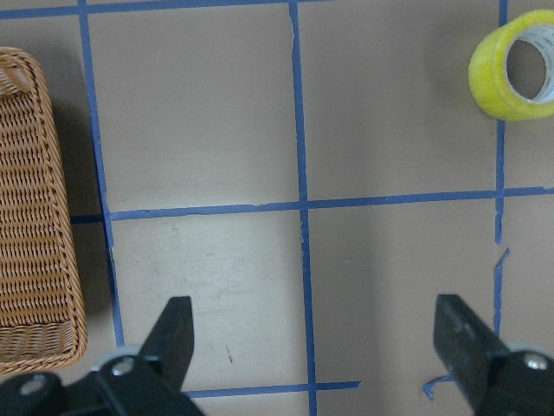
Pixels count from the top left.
How far must the arm move sideways so the gripper is aligned with the translucent yellow-green tape roll at <493, 91> (cm)? Answer in JSON. Use signs: + is right.
Answer:
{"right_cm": 20.6}
would 40 centimeters of forward travel leave the gripper short of the translucent yellow-green tape roll at <493, 91>
Answer in JSON.
Answer:
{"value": false}
Up-down offset from the TCP line to the translucent yellow-green tape roll at <493, 91>, per the wrist camera (cm)? Answer in JSON. Use signs: + is down.
Answer:
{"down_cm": -10.3}
